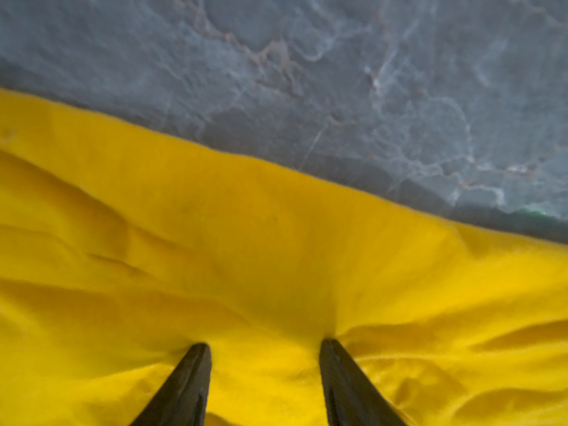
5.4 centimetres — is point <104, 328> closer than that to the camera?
no
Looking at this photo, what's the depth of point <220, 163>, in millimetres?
~68 millimetres
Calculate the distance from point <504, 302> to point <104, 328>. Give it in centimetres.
~14.4 centimetres
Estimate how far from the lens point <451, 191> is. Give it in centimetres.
~8.1 centimetres
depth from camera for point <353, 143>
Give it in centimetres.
~7.1 centimetres
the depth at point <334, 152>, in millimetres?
~71 millimetres
